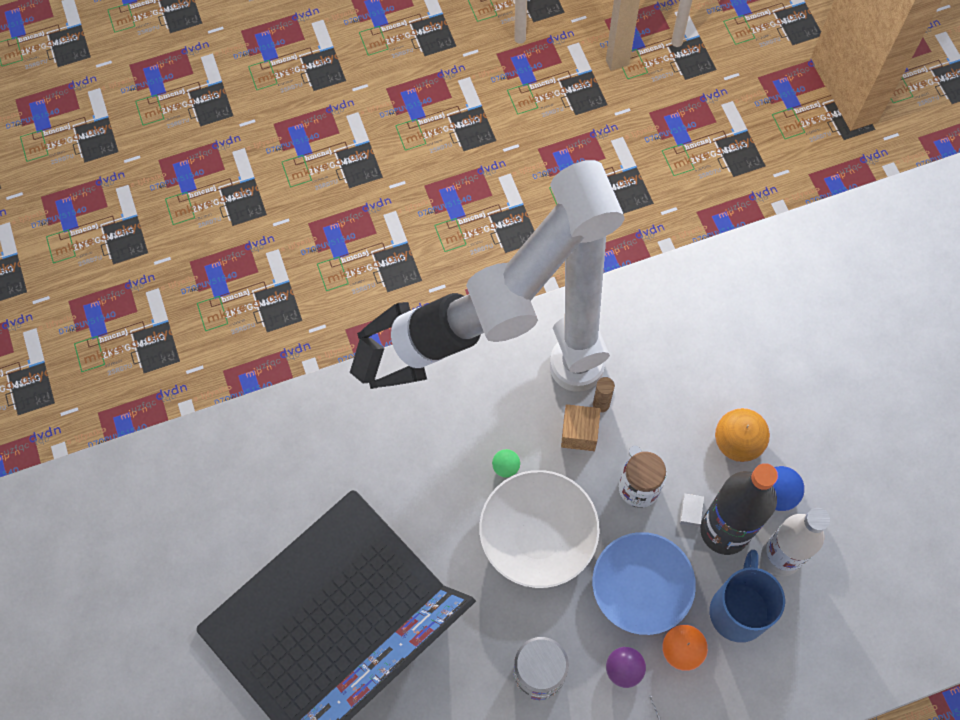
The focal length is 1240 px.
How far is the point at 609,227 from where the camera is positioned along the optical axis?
1435 millimetres

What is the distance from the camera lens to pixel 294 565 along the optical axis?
1.838 metres

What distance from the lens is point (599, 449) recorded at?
190.8cm

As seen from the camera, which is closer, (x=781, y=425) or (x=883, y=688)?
(x=883, y=688)

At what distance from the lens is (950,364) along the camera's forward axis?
1.950 meters

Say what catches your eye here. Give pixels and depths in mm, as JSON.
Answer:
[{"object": "bottle", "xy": [795, 542], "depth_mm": 1690}]

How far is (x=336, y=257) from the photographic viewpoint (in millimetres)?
2817

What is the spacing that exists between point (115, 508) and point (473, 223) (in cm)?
122.2

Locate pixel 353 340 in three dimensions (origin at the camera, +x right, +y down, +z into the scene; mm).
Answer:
(-279, -43, 2743)

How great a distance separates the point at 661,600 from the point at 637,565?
0.201 feet

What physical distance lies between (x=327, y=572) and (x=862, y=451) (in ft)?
2.725

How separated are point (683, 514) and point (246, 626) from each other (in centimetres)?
66.2

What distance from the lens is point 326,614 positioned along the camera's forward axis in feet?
5.943

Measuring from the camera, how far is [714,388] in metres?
1.941

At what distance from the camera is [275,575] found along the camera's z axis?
1833 millimetres

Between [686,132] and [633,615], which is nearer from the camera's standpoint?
[633,615]

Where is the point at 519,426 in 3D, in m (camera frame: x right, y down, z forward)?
(0.061, 0.103, 1.923)

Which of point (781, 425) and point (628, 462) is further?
point (781, 425)
